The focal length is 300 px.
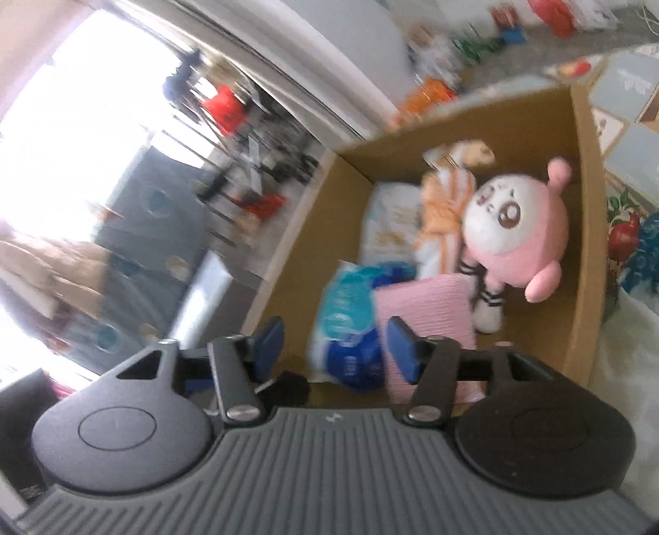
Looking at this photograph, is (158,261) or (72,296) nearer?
(72,296)

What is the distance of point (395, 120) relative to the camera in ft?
4.513

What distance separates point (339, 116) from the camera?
1.487 metres

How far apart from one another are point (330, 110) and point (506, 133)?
1375 millimetres

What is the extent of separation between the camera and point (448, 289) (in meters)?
0.252

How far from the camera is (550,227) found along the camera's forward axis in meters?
0.191

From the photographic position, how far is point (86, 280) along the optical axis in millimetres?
1404

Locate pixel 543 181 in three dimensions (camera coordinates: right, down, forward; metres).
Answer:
(0.212, -0.069, 0.253)

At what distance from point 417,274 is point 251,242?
193.1 cm

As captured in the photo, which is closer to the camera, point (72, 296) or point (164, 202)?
point (72, 296)

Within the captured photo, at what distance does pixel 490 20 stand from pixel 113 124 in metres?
2.709

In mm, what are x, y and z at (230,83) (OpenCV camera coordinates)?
(-781, -1270, 2017)

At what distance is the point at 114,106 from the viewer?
183.4 cm

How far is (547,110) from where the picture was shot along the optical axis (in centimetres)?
18.8

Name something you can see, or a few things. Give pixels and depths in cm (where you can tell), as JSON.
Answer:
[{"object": "blue-and-white plastic pack", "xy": [350, 325], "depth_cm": 32.1}, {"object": "cardboard box", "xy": [585, 231]}, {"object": "orange-and-white plush", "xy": [443, 214], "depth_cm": 29.3}, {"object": "pale pillow-like pack", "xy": [387, 222], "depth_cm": 35.8}, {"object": "folded pink knit cloth", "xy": [428, 313], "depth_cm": 25.7}, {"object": "pink plush doll", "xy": [506, 235], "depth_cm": 20.4}]

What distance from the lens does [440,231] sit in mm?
292

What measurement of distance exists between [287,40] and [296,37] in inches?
2.08

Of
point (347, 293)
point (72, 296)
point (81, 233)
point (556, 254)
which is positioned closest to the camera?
point (556, 254)
